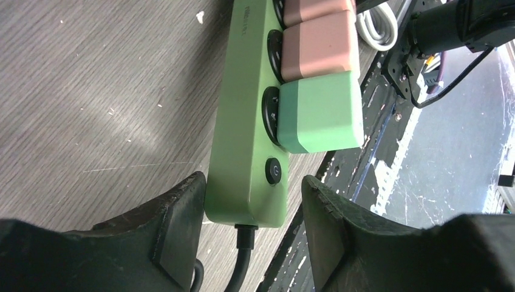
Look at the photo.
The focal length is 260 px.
**remaining end effector advance to the pink block located at [320, 50]?
(1) 6.3cm
(2) 3.3cm**
1

**please estimate depth for the green socket strip located at [247, 174]
(1) 13.3cm
(2) 24.3cm**
1

**Lateral shift needed to align the end effector with the pink block located at [320, 50]?
(1) 4.1cm to the right
(2) 4.1cm to the left**
1

